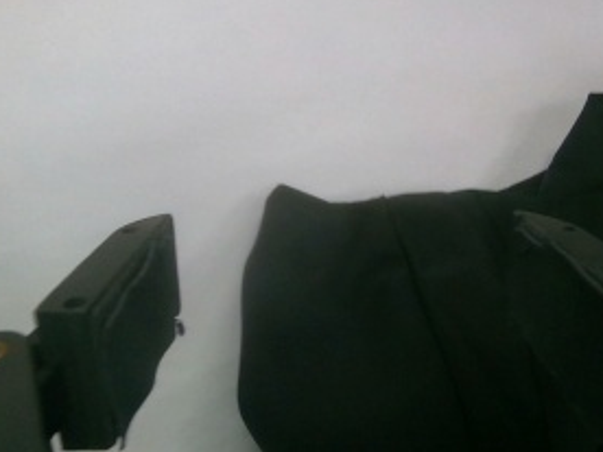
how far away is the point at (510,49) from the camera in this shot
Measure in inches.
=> 12.1 inches or so.
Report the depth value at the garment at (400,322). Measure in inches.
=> Looks like 6.7 inches.
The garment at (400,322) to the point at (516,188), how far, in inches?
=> approx 4.2 inches
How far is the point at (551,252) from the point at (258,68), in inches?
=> They're about 7.5 inches apart.
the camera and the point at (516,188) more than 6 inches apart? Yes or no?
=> yes
